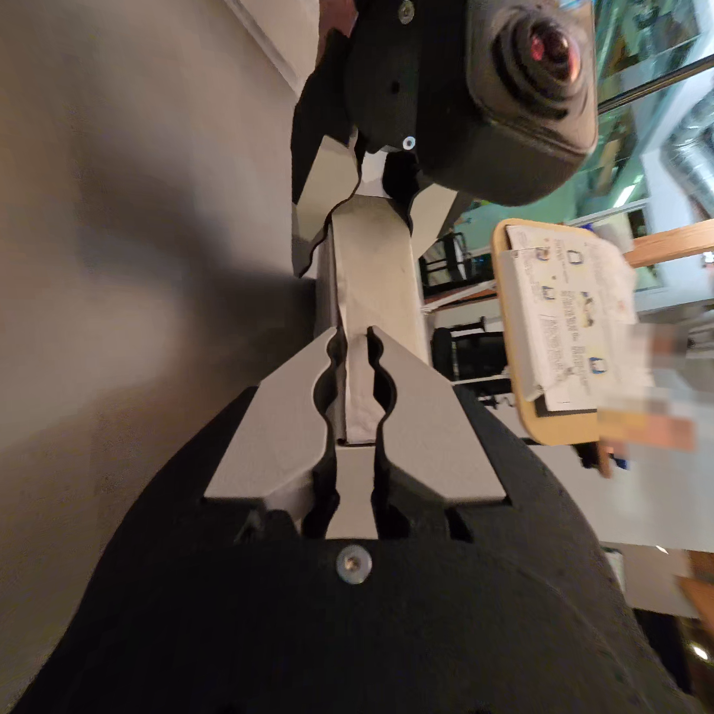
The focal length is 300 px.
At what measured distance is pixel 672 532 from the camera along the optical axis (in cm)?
337.2

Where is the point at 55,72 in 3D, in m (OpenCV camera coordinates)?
(-0.129, -0.122, 0.128)

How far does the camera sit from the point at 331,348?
117mm

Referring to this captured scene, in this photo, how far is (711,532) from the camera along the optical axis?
3.225 m

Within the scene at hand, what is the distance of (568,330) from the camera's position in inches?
17.64

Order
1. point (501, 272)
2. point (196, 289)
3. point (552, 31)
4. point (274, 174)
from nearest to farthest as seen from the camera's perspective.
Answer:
point (552, 31)
point (196, 289)
point (274, 174)
point (501, 272)

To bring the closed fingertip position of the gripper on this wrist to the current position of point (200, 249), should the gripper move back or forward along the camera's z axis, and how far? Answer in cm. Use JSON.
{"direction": "forward", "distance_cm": 2.6}

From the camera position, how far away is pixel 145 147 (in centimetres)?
15.8

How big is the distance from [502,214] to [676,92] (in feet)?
6.466

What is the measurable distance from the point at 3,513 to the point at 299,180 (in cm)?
17.8

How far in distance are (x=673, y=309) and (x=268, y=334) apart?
4.638 m

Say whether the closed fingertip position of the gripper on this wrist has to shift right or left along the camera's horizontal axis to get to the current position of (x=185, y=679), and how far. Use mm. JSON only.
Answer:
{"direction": "left", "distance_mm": 23}

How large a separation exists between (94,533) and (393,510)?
21.8cm

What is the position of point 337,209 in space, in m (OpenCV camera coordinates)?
(-0.011, -0.088, 0.179)

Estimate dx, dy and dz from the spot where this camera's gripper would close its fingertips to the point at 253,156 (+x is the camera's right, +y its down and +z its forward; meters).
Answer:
(-0.081, -0.141, 0.080)

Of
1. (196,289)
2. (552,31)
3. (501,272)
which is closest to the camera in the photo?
(552,31)

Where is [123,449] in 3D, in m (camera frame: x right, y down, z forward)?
(-0.100, 0.039, 0.128)

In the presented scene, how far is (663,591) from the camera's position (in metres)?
4.923

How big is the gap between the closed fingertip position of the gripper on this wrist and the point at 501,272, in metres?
0.366

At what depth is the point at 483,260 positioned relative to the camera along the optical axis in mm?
4255

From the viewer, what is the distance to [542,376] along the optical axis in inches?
15.79

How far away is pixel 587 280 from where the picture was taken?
18.89 inches

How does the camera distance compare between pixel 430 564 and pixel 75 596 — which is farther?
pixel 75 596

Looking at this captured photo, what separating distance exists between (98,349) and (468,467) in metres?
0.149

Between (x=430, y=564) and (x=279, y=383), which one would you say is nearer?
(x=430, y=564)

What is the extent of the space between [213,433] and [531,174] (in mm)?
106

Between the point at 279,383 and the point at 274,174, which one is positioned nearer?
the point at 279,383
